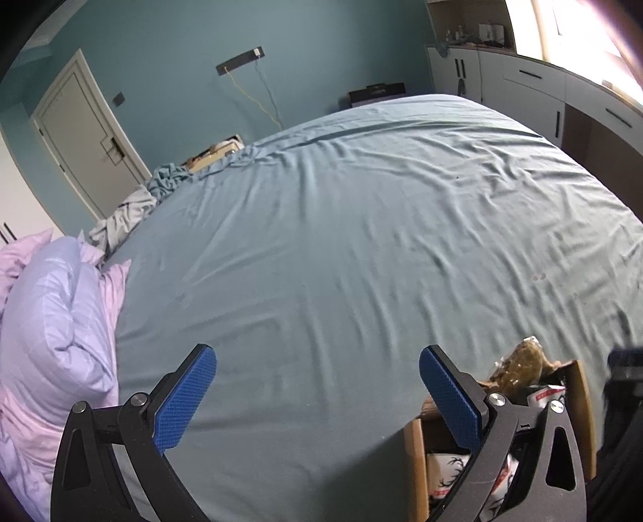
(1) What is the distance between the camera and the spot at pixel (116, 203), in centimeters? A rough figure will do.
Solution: Estimated at 166 cm.
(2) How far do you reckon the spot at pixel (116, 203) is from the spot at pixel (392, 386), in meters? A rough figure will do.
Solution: Looks like 2.54 m.
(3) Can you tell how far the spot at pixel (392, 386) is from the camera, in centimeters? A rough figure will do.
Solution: Depth: 23 cm.
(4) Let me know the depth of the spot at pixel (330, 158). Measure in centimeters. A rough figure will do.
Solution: It's 58 cm away.
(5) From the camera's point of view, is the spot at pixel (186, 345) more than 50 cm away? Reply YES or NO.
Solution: NO
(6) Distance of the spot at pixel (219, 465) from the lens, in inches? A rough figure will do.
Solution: I'd say 8 in.
